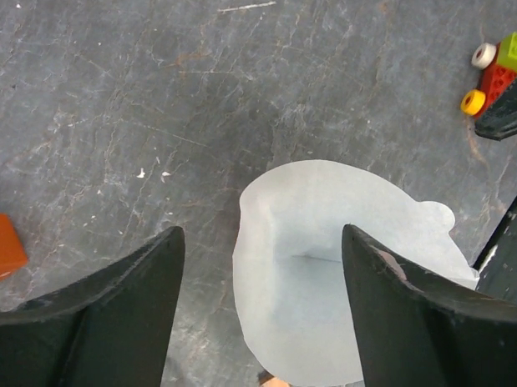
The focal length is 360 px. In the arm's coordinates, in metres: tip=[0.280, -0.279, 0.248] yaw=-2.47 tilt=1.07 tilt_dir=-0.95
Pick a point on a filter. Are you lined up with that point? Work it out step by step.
Filter: at (324, 262)
Where the gripper would land if lowered straight down: (258, 235)
Offset right in the picture ~ 0.033 m
Offset up in the picture ~ -0.013 m
Picture right, in the arm's axes = (cos(yaw), sin(yaw)) = (cos(-2.47), sin(-2.47)) = (-0.783, -0.622)
Picture up, in the arm's axes = (-sin(yaw), cos(yaw)) = (0.622, -0.783)
Move = offset right * picture right + offset up * picture up = 0.033 * (-0.783, -0.622) + (-0.013) * (0.622, -0.783) = (-0.034, -0.010) m
New position = tip + move = (0.280, -0.279) + (-0.034, -0.010) = (0.246, -0.289) m
Distance to move = sqrt((-0.034)**2 + (-0.010)**2) = 0.035 m
Lined up (within 0.02 m)? 0.035 >= 0.02, so no
